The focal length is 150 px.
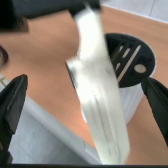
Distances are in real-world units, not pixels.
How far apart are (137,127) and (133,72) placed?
0.690ft

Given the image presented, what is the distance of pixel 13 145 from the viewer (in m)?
1.237

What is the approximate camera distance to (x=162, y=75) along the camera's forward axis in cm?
53.1

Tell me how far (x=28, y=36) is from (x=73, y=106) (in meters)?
0.458

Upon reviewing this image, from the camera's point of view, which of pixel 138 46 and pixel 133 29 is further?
pixel 133 29

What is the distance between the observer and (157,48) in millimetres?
608

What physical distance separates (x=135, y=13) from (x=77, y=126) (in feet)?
1.987

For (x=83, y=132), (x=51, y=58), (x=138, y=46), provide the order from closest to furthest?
(x=138, y=46), (x=83, y=132), (x=51, y=58)

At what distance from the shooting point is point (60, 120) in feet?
1.488

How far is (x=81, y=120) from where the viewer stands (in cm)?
44.6

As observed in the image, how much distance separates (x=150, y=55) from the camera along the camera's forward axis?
0.292m

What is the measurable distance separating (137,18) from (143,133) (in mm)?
552

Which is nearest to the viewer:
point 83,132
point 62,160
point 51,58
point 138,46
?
point 138,46

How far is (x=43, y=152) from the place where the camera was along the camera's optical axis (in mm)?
1192

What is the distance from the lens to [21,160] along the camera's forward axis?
45.86 inches

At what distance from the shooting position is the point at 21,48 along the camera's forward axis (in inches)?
26.72

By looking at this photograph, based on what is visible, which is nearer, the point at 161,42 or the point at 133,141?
the point at 133,141

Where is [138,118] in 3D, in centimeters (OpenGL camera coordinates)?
(15.2, -9.8, -44.0)

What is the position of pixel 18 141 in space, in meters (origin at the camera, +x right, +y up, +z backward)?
(-0.559, -0.491, -1.268)

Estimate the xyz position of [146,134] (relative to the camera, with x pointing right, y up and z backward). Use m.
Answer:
(0.163, -0.133, -0.415)

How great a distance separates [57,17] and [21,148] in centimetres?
105.1

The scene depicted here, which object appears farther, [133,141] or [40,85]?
[40,85]

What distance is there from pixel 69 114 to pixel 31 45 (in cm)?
39.8
